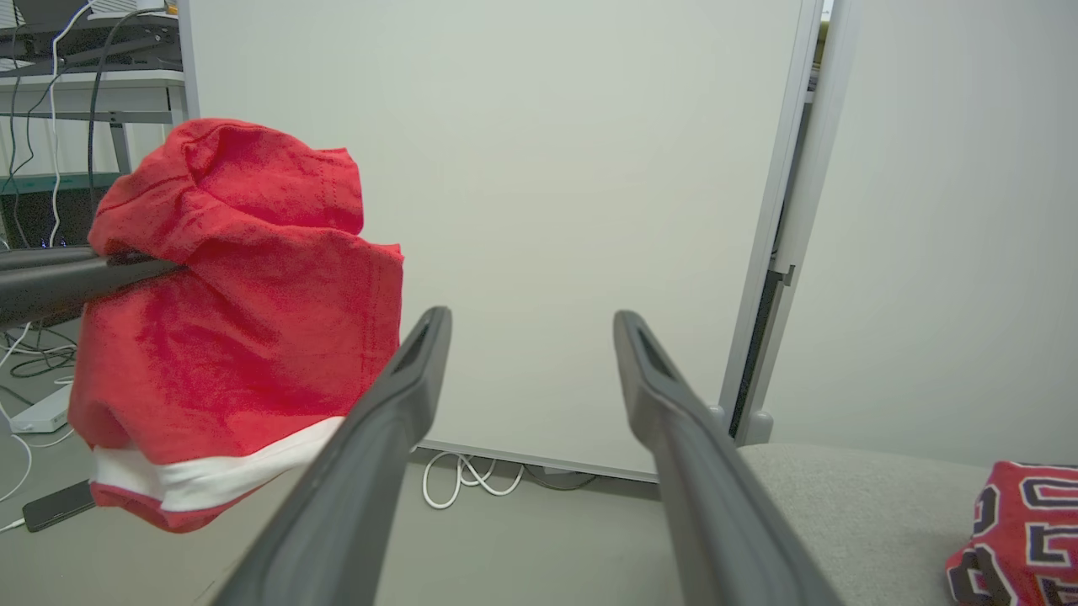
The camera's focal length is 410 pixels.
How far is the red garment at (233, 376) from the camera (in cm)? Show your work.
Actual size ≈ 17.1 cm
Edge pixels: (218, 514), (262, 127)
Size in the image = sqrt((262 - 218)^2 + (514 - 127)^2) = 389 px
Depth = focal length * actual size / size in the image = 410 * 17.1 / 389 = 18.0 cm
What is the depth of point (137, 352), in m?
0.167
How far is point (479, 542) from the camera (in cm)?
71.8
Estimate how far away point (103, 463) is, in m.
0.176
